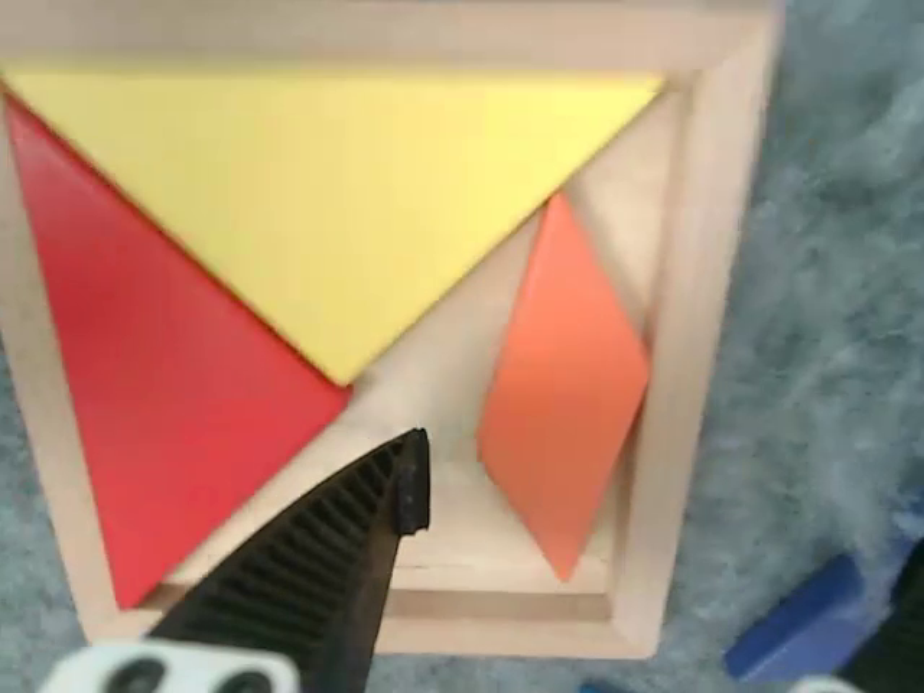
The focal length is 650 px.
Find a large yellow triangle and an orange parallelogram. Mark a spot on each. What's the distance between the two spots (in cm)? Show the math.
Large yellow triangle: at (331, 186), depth ~ 10.9 cm
Orange parallelogram: at (562, 403), depth ~ 12.3 cm
Offset across the image ~ 5.5 cm
Depth offset = 12.3 - 10.9 = 1.4 cm
Total distance = sqrt(offset across the image**2 + depth offset**2) = sqrt(5.5**2 + 1.4**2) = 5.7 cm
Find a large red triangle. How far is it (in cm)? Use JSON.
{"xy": [160, 391], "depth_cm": 12.3}
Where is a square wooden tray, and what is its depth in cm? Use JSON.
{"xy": [712, 275], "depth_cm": 11.2}
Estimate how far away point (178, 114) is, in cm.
10.6
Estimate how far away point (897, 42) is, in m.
0.10
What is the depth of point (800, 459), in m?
0.13
